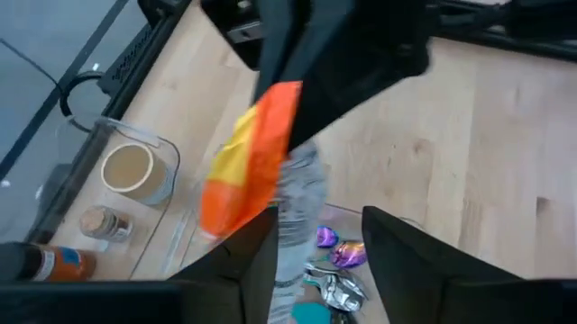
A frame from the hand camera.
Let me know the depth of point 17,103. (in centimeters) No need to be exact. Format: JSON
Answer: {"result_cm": 154}
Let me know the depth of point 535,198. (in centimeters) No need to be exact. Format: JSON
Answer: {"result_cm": 39}
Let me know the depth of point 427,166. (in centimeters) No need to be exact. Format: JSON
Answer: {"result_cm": 42}
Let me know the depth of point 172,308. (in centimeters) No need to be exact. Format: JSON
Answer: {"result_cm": 4}
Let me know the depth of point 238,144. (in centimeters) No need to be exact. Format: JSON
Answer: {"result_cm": 10}
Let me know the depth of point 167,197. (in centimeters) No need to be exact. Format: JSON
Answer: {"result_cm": 36}
